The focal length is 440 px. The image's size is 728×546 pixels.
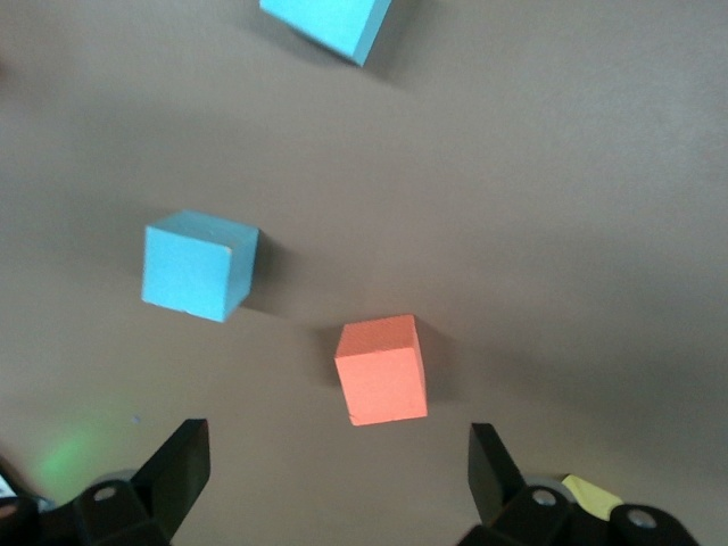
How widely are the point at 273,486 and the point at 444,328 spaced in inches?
9.76

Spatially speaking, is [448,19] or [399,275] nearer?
[448,19]

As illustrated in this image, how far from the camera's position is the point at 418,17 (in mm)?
296

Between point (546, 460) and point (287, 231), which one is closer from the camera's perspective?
point (287, 231)

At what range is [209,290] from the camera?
1.034 ft

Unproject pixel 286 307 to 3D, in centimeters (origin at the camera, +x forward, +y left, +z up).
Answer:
(38.0, 7.0, -2.6)

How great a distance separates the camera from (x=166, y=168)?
1.136ft

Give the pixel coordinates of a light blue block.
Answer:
(196,265)

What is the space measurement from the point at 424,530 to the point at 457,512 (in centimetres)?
4.2

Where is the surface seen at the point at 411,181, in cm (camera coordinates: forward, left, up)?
(33.4, -3.3, 7.3)

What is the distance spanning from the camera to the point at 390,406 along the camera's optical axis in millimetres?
338

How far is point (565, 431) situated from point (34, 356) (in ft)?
1.659

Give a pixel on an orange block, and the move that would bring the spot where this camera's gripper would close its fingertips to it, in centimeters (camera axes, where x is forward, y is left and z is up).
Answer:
(383,369), offset (16.2, -2.2, -0.5)

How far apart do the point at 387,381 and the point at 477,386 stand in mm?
104

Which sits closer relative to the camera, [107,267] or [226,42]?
[226,42]

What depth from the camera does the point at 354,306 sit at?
1.227 feet

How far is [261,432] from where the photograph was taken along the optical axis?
428mm

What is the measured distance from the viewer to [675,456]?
40.0 centimetres

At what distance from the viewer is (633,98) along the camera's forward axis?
11.91 inches
